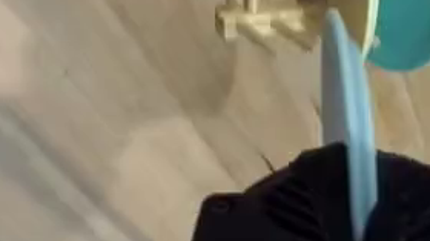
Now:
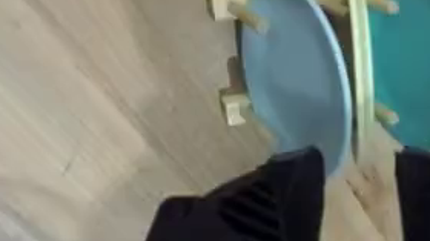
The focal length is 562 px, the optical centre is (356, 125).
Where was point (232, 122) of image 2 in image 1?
[227, 36]
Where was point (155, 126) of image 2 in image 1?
[151, 38]
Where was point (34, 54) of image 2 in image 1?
out of view
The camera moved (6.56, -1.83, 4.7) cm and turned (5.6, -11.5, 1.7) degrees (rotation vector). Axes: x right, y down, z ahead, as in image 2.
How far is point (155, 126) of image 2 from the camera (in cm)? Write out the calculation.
Match in image 1: (151, 38)
Lens distortion: small
Without the rotation = (151, 38) rotated by (-5.6, 11.5, -1.7) degrees = (271, 101)
Disparity in x = 271 − 155 = 116 px
Pixels from centre = 271 − 356 = -85 px
Depth = (focal length × move right − pixels from centre × move ahead) / disparity = (562 × 6.56 − (-85) × 4.7) / 116 = (3686.72 − (-399.5)) / 116 = 4086.22 / 116 = 35.2 cm
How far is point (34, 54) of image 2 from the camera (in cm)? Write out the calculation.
Match in image 1: out of view, so can't triangulate
Depth ≈ 31.0 cm
